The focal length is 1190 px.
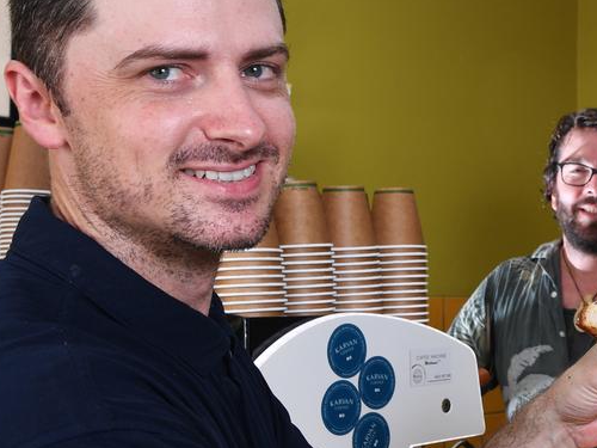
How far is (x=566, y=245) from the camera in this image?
2887 mm

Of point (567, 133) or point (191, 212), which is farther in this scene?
point (567, 133)

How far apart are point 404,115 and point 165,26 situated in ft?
9.02

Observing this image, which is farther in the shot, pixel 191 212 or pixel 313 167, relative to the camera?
pixel 313 167

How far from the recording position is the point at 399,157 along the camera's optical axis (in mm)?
3689

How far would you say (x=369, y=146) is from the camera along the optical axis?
3.58m

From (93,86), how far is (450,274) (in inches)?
114

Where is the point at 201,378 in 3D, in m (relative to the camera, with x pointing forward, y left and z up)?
(1.03, 0.08, -0.13)

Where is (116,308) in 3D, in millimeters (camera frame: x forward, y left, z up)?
(974, 146, -69)

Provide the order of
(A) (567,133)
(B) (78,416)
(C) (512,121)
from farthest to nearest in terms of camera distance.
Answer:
(C) (512,121) > (A) (567,133) > (B) (78,416)

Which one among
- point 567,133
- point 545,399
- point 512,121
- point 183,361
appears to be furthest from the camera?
point 512,121

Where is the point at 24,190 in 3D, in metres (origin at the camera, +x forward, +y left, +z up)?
(2.21, 0.49, 0.06)

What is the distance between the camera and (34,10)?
1084 mm

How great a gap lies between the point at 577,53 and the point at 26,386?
13.4 feet

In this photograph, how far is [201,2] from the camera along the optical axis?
1.03 metres

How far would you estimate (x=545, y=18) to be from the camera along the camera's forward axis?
173 inches

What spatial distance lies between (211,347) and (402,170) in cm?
269

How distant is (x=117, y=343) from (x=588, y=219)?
204 cm

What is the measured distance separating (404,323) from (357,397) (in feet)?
0.48

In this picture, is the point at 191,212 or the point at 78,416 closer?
the point at 78,416

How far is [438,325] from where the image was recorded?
372 centimetres

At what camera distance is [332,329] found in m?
1.63

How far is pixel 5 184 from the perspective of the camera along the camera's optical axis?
2.30 metres
